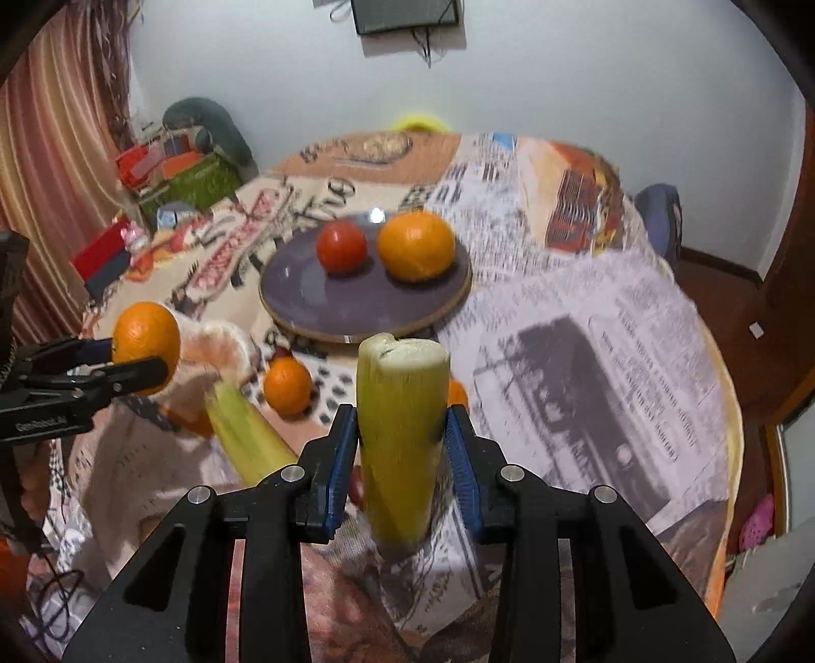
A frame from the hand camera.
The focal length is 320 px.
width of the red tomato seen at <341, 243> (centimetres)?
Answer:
That'd be about 4.7 centimetres.
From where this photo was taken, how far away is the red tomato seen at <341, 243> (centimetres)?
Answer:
Depth: 26.8 centimetres.
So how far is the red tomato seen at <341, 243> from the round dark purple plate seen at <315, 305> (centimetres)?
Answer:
5.9 centimetres or so.
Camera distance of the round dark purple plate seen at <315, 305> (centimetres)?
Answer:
The depth is 26.9 centimetres.
